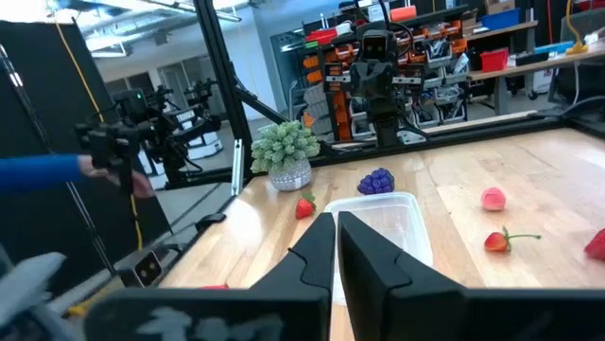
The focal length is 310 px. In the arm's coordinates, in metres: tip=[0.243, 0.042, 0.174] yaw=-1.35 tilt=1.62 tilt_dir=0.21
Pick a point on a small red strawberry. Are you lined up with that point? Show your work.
Small red strawberry: at (305, 206)
Where the gripper would land if lowered straight down: below the picture
Gap right in the picture ~ -0.045 m
Gap up in the picture ~ 0.384 m
Picture right, in the arm's axes = (cos(yaw), sin(yaw)) = (cos(-1.35), sin(-1.35)) = (0.219, -0.976)
Picture up, in the arm's axes = (-sin(yaw), cos(yaw)) = (0.976, 0.219)
Move = gap right * picture right + gap up * picture up = -0.045 * (0.219, -0.976) + 0.384 * (0.976, 0.219) = (0.365, 0.128) m
Goal = tip + move = (0.243, 0.042) + (0.365, 0.128) = (0.608, 0.170) m
Distance to move = sqrt(0.365**2 + 0.128**2) = 0.387 m
Lined up (within 0.02 m)? 0.387 >= 0.02, so no
